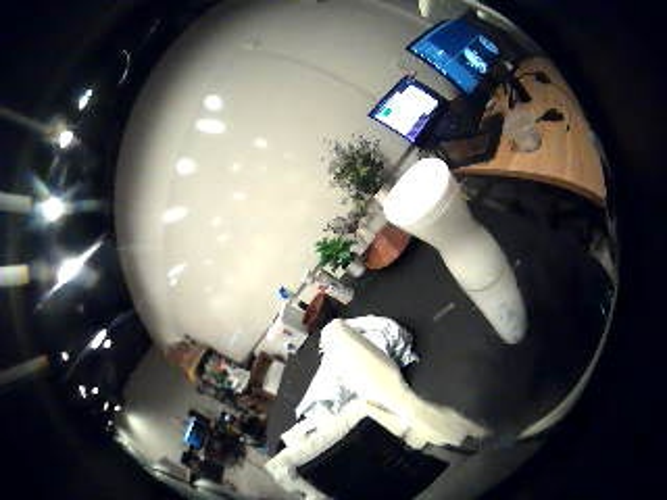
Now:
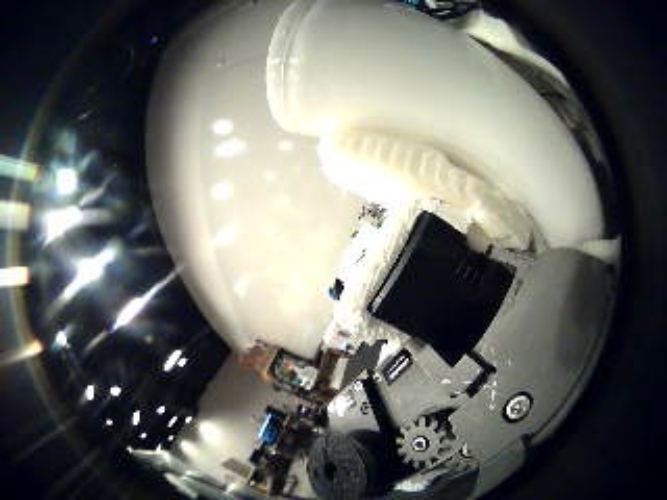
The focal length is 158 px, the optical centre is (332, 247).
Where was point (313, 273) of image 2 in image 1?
[262, 273]
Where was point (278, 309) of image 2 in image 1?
[214, 304]
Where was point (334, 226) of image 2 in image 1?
[294, 232]
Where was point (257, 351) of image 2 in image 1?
[183, 347]
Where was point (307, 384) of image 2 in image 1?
[238, 386]
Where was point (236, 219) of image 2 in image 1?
[197, 201]
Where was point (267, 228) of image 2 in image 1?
[228, 218]
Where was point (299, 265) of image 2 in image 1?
[249, 262]
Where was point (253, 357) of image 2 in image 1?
[179, 353]
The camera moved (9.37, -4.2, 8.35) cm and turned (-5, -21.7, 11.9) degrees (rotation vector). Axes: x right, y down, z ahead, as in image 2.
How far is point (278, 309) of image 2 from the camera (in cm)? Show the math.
Match in image 1: (214, 304)
Lens distortion: too large to triangulate
Estimated depth ≈ 148.9 cm
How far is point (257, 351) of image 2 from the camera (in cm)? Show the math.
Match in image 1: (183, 347)
Lens distortion: too large to triangulate
Estimated depth ≈ 208.2 cm
